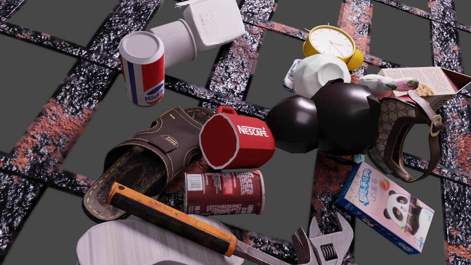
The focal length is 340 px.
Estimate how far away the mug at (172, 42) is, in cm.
67.5
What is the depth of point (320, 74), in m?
0.64
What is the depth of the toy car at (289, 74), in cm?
72.0
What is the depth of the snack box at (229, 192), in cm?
53.5
